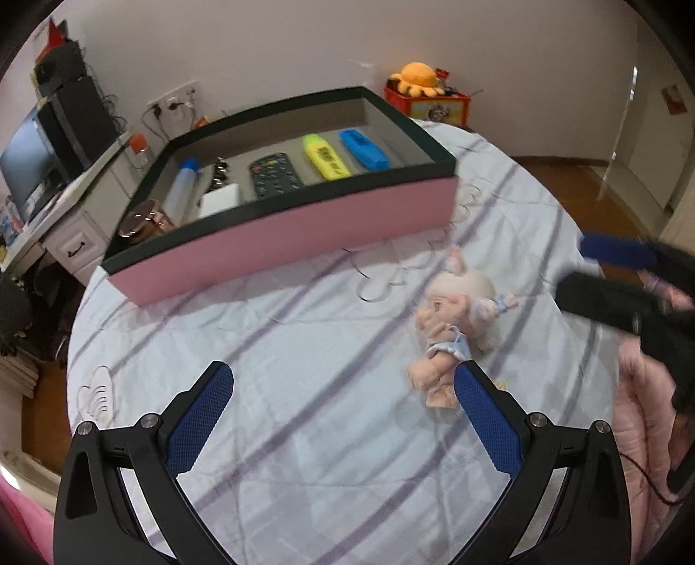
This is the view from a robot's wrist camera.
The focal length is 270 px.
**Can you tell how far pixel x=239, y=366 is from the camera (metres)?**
Pixel x=239, y=366 sits about 0.151 m away.

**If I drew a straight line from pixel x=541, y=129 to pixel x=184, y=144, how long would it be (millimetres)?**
That's roughly 2029 mm.

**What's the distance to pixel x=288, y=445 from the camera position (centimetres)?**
Approximately 12.2 cm.

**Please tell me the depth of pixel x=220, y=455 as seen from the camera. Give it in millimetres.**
That's 119 mm.

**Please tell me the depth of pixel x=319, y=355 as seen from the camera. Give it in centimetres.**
15.1 cm from the camera.

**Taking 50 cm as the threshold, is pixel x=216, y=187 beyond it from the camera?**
no

